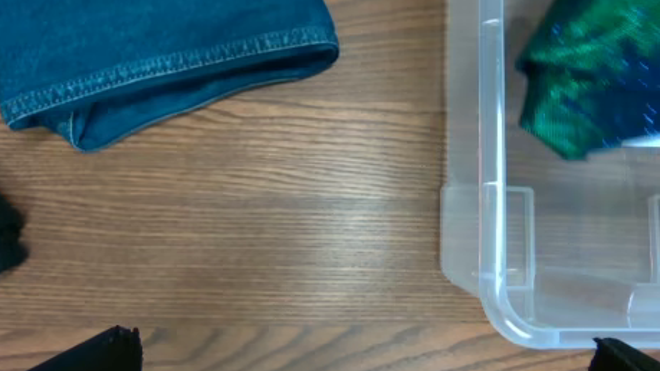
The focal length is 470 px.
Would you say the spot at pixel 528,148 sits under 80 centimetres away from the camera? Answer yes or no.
yes

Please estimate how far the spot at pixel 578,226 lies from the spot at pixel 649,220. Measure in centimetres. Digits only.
6.1

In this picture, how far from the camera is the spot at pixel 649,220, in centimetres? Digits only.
35.2

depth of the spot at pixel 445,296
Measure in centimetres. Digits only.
33.5

